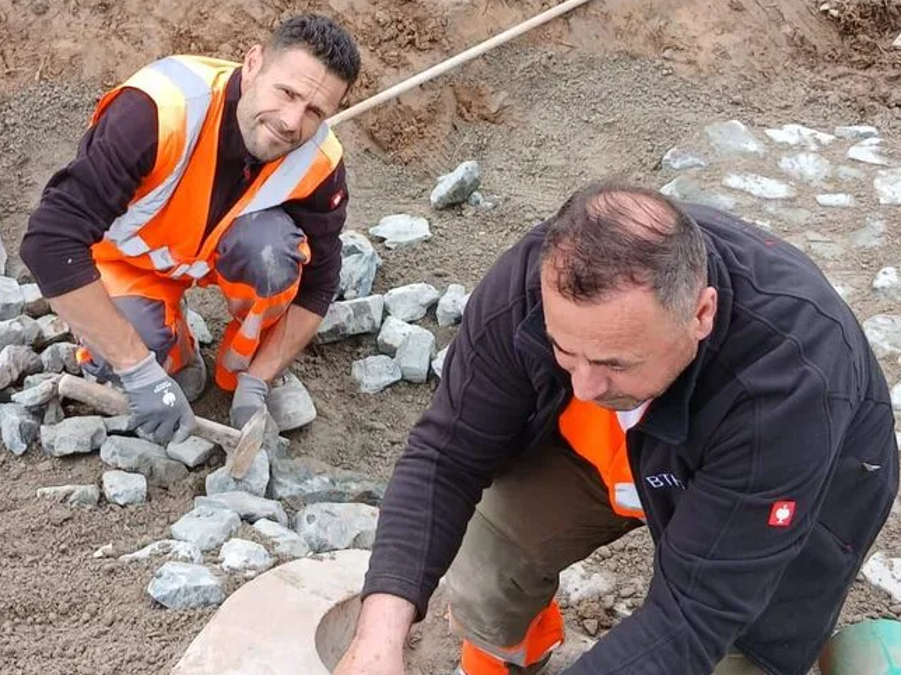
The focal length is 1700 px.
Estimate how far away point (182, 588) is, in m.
3.174
